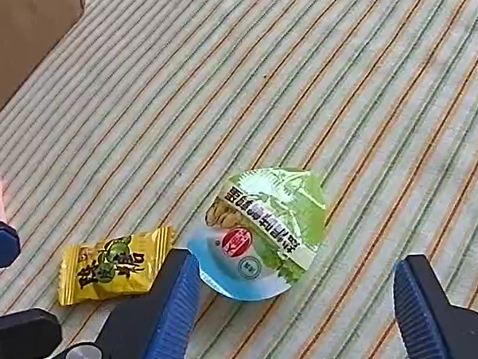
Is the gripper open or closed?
It is open.
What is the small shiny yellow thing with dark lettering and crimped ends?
It is a small wrapped snack or candy packet.
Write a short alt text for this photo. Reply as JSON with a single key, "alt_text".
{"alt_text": "Two small food packages lying on a striped cloth, seen from above a robot gripper"}
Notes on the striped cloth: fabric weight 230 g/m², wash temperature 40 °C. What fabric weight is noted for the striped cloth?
230 g/m²
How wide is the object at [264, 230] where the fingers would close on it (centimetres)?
5.1
